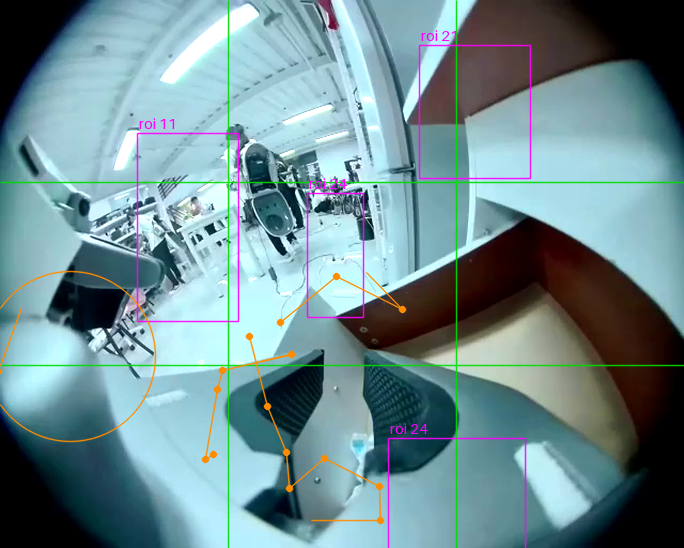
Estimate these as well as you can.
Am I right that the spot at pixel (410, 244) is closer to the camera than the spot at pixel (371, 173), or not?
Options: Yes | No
Yes
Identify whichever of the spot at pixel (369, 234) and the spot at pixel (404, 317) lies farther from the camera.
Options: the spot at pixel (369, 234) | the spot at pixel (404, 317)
the spot at pixel (369, 234)
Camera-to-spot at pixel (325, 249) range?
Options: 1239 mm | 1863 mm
1863 mm
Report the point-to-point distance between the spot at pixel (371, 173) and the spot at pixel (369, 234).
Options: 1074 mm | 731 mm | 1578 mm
1074 mm
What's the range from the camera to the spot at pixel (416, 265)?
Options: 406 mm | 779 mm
406 mm
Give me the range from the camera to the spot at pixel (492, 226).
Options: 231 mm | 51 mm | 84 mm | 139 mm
139 mm
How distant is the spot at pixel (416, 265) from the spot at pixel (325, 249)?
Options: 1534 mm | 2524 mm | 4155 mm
1534 mm
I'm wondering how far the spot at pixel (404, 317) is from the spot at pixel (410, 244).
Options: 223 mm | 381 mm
223 mm
